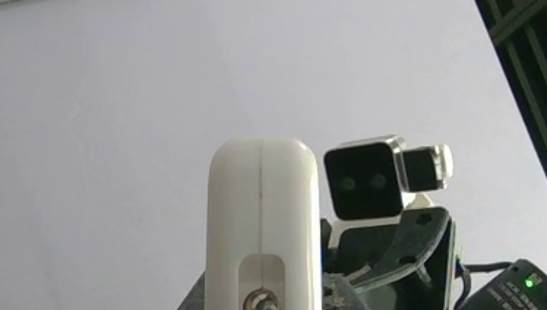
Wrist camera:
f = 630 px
The nearer to the camera, of pixel (62, 53) and the remote control at (262, 236), is the remote control at (262, 236).
In this photo, of pixel (359, 203) and pixel (464, 212), the one closer to the camera is pixel (359, 203).
The camera's distance to pixel (51, 132) comes out to 33 inches.
Looking at pixel (378, 224) and pixel (354, 27), the camera sits closer to pixel (378, 224).
The distance from the camera to pixel (400, 177) is 13 inches.
